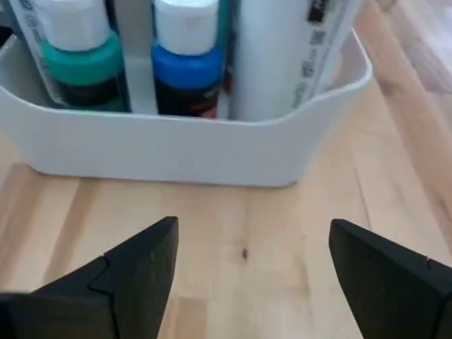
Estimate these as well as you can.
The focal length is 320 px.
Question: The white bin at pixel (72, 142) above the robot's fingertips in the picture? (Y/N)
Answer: Y

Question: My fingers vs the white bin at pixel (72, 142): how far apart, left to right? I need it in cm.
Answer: left by 8.9 centimeters

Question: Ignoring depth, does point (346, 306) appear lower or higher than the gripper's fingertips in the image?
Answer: lower

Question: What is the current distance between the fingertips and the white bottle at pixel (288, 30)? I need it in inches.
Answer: 3.1 inches

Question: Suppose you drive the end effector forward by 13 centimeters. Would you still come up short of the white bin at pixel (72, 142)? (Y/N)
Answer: N

